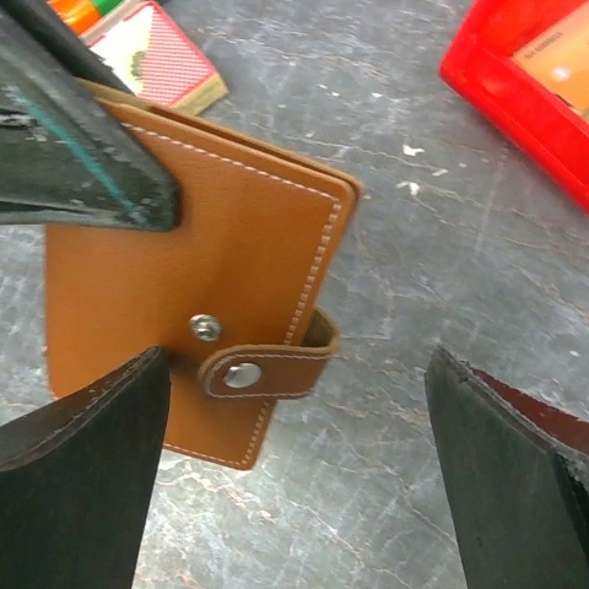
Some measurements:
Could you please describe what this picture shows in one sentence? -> A brown stitched leather item with a snap strap is seen near dark gripper jaws above a grey marbled surface, with a few colourful objects around the edges.
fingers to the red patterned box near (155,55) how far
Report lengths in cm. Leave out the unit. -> 28.3
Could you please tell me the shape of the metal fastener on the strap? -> The metal fastener is round.
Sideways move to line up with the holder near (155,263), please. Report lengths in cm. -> left: 3.6
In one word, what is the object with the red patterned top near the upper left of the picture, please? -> Box
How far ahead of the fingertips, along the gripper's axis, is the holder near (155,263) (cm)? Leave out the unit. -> 1.1
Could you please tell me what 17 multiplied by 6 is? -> It is 102.
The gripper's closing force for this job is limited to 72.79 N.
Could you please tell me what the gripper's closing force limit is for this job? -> The closing force is limited to 72.79 N.
